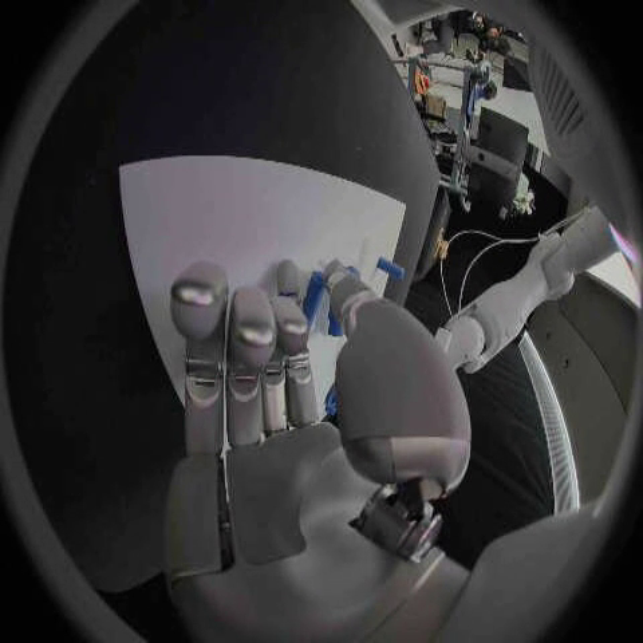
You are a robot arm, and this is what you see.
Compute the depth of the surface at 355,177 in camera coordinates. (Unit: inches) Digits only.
6.6
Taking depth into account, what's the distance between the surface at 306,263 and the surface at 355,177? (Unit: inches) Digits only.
3.8
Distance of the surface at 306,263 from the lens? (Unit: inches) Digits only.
6.3
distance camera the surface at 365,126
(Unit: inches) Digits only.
5.7
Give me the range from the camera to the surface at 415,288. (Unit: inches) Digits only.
85.2
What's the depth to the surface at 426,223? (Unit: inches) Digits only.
20.3
